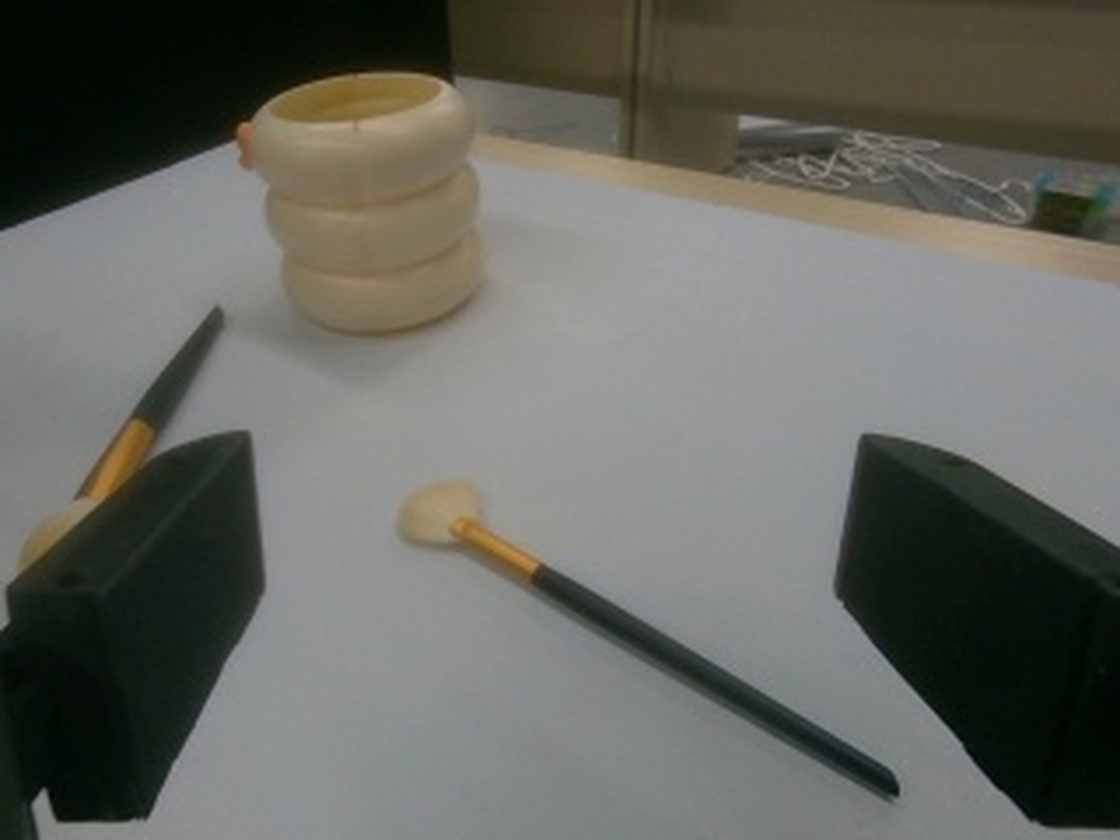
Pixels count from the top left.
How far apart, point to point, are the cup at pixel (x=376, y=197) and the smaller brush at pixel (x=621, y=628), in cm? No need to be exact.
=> 20
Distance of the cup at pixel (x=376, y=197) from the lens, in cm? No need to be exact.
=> 32
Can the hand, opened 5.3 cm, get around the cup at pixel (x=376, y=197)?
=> No
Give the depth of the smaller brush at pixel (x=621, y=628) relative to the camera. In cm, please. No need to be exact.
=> 22
